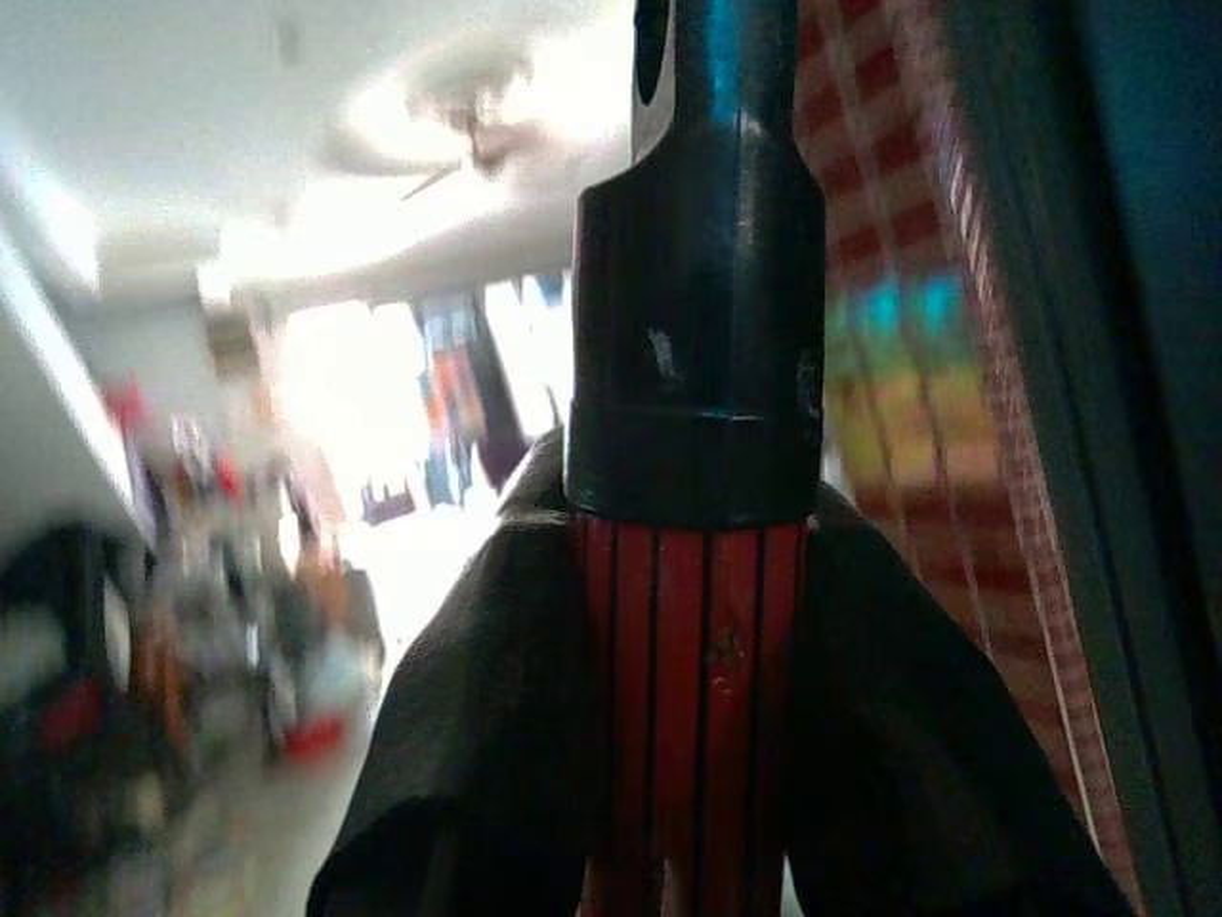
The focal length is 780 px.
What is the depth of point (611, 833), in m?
0.070
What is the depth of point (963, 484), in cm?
51.6
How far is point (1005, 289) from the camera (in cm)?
47.7
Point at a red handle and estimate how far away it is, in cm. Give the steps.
Position in the image: (690, 606)
Edges: (604, 716), (783, 716)
Span in pixels = 783 - 604 = 179 px
Actual span ≈ 1.6 cm
Distance from the camera = focal length · actual span / span in pixels = 780 · 1.6 / 179 = 7.0 cm
